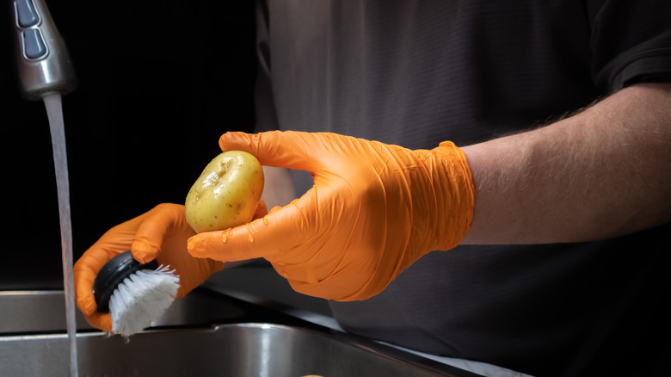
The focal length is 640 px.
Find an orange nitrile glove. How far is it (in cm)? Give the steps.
Position in the image: (348, 212)
Opposite edges: (188, 240), (472, 196)
Apparent size = sqrt((472 - 188)^2 + (240 - 196)^2) = 287 px
Real size: about 19.9 cm
Distance = focal length * real size / apparent size = 640 * 19.9 / 287 = 44.4 cm
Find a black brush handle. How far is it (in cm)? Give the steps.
Position in the image: (115, 277)
Opposite edges: (94, 298), (134, 259)
Apparent size = sqrt((134 - 94)^2 + (298 - 259)^2) = 56 px
Real size: about 4.6 cm
Distance = focal length * real size / apparent size = 640 * 4.6 / 56 = 52.6 cm
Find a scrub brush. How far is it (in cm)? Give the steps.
Position in the image: (133, 293)
Opposite edges: (95, 300), (178, 283)
Apparent size = sqrt((178 - 95)^2 + (300 - 283)^2) = 85 px
Real size: about 6.9 cm
Distance = focal length * real size / apparent size = 640 * 6.9 / 85 = 52.0 cm
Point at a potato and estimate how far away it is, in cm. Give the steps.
Position in the image: (225, 192)
Opposite edges: (193, 229), (255, 157)
Apparent size = sqrt((255 - 193)^2 + (229 - 157)^2) = 95 px
Real size: about 6.4 cm
Distance = focal length * real size / apparent size = 640 * 6.4 / 95 = 43.1 cm
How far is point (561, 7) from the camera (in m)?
0.55
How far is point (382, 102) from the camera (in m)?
0.66
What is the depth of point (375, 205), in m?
0.43
